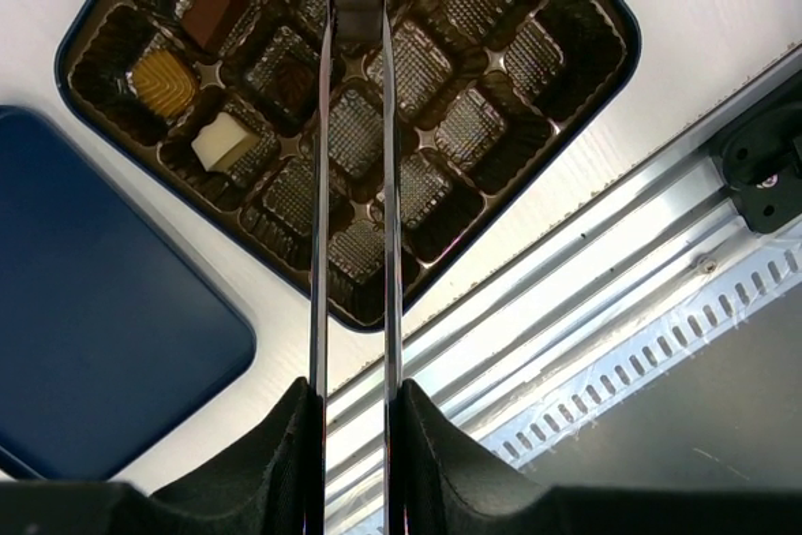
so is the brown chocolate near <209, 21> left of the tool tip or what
Yep.

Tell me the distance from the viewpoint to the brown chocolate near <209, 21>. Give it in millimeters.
235 mm.

